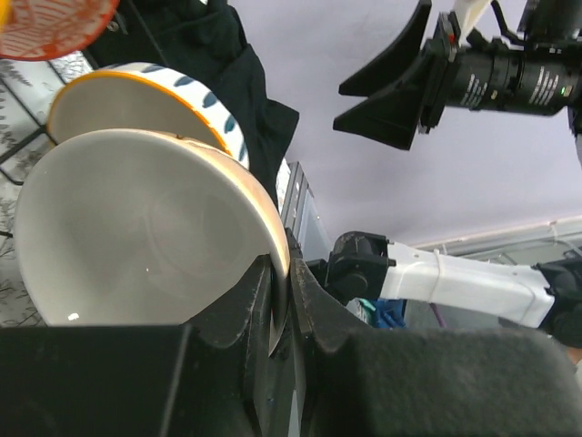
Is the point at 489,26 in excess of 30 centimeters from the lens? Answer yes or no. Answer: Yes.
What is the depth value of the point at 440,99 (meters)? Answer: Depth: 0.319 meters.
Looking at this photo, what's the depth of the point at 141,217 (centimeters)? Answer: Maybe 16.3 centimeters.
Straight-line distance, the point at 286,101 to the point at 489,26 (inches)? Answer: They're about 12.8 inches apart.
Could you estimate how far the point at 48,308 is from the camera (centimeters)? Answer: That's 15.1 centimeters.
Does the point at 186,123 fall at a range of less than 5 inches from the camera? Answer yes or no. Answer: No.
